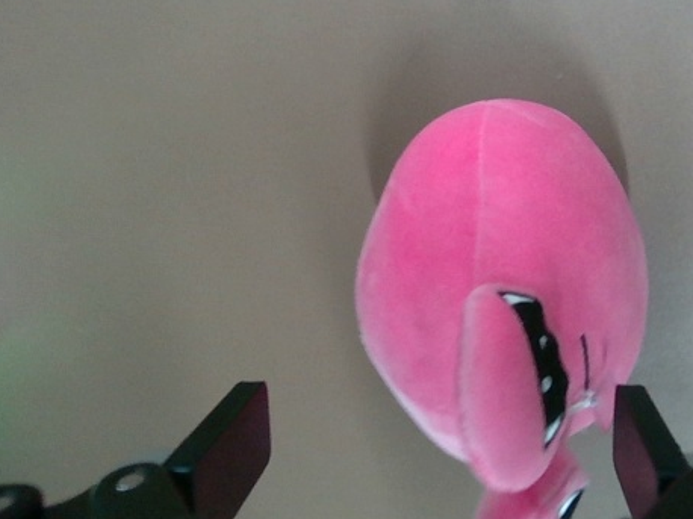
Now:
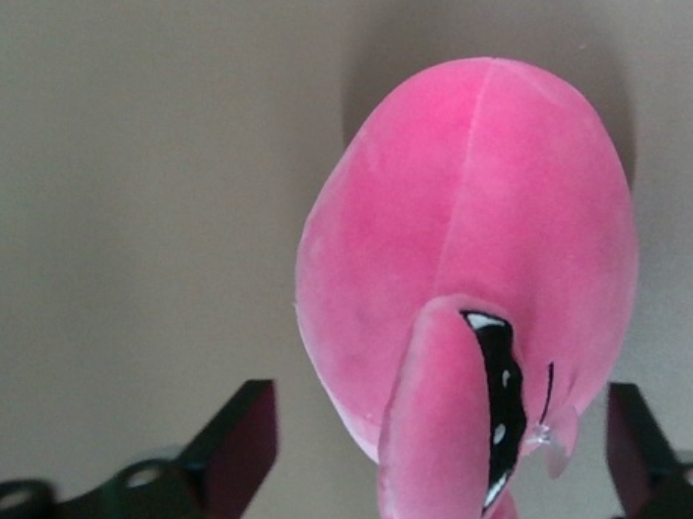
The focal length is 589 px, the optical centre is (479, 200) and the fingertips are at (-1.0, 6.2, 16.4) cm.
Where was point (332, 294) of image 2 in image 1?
[392, 314]
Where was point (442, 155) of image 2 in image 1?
[460, 184]
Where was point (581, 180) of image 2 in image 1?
[577, 183]
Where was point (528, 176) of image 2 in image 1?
[533, 187]
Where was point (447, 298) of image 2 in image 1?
[485, 286]
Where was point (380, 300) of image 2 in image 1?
[433, 308]
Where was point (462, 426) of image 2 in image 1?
[514, 373]
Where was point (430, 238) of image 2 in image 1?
[463, 250]
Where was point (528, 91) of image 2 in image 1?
[520, 120]
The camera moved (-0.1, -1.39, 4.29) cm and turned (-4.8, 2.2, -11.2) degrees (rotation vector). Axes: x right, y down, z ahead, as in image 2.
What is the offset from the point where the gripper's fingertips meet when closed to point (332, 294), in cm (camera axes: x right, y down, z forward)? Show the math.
Match in image 1: (392, 314)
Lens distortion: small
Corrected for the turn = (392, 314) rotated by (4.8, -2.2, 11.2) degrees = (354, 243)
Shift in y = 243 − 294 = -51 px
Pixels from centre = 243 − 200 = 43 px
Depth = (focal length × move down − pixels from centre × move ahead) ÷ shift = (589 × (-1.39) − 43 × 4.29) ÷ (-51) = (-818.71 − 184.47) ÷ (-51) = -1003.18 ÷ (-51) = 19.7 cm
Right of the camera = (x − centre x) × depth ÷ focal length = (332 − 479) × 19.7 ÷ 589 = -4.9 cm
Down from the camera = (y − centre y) × depth ÷ focal length = (294 − 200) × 19.7 ÷ 589 = 3.1 cm
Offset = (right, down, depth) − fingertips = (-4.9, 3.1, 19.7) − (-1.0, 6.2, 16.4) = (-3.9, -3.1, 3.3) cm
Is that point where the fingertips would close? no
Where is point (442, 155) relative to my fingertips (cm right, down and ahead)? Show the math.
Match in image 1: (460, 184)
Lens distortion: small
Corrected for the turn = (460, 184) rotated by (4.8, -2.2, 11.2) degrees = (446, 129)
Shift in y = 129 − 155 = -26 px
Pixels from centre = 129 − 200 = -71 px
Depth = (focal length × move down − pixels from centre × move ahead) ÷ shift = (589 × (-1.39) − (-71) × 4.29) ÷ (-26) = (-818.71 − (-304.59)) ÷ (-26) = -514.12 ÷ (-26) = 19.8 cm
Right of the camera = (x − centre x) × depth ÷ focal length = (442 − 479) × 19.8 ÷ 589 = -1.2 cm
Down from the camera = (y − centre y) × depth ÷ focal length = (155 − 200) × 19.8 ÷ 589 = -1.5 cm
Offset = (right, down, depth) − fingertips = (-1.2, -1.5, 19.8) − (-1.0, 6.2, 16.4) = (-0.2, -7.7, 3.4) cm
Is that point where the fingertips would close? no
